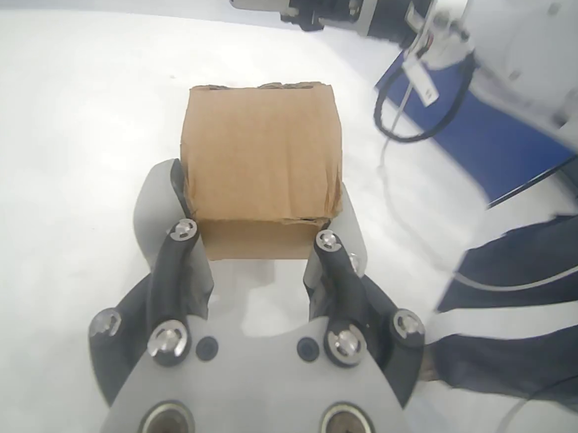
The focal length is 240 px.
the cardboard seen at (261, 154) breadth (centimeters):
7.3
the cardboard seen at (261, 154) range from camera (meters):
0.111
